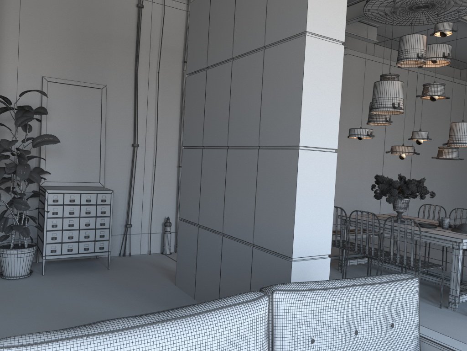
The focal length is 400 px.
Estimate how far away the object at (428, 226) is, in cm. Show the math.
Edges: (418, 224), (437, 226)
Real span: about 23.9 cm
Span in pixels = sqrt((437 - 418)^2 + (226 - 224)^2) = 19 px
Distance from the camera = focal length * real span / span in pixels = 400 * 23.9 / 19 = 503.2 cm
